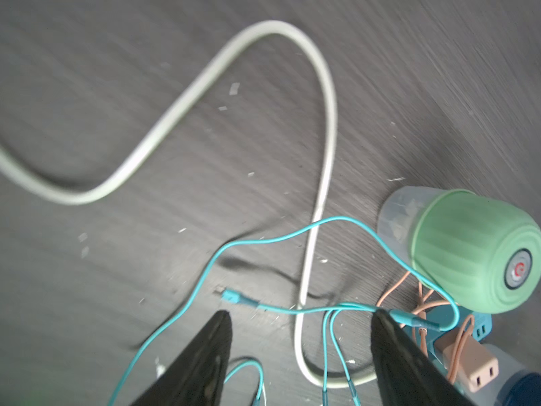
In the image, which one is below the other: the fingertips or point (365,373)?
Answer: Point (365,373)
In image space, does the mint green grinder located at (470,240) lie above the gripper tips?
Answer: Yep
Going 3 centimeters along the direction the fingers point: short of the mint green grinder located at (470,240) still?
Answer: Yep
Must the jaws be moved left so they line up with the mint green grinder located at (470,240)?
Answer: Nope
